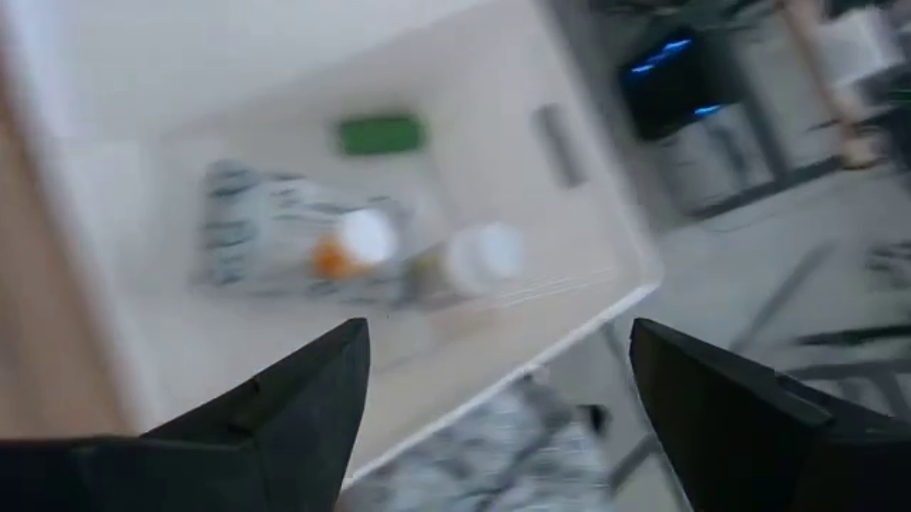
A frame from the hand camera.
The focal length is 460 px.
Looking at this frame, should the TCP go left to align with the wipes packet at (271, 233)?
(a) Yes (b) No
a
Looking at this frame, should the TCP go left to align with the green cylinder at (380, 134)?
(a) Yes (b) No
a
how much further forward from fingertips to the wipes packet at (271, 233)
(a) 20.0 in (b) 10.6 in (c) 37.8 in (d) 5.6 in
b
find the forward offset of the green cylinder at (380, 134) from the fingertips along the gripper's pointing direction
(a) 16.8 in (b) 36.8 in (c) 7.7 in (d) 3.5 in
a
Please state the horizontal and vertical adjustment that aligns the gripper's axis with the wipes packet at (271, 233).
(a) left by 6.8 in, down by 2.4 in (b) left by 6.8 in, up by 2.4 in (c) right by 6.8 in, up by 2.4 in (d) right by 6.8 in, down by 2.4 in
a
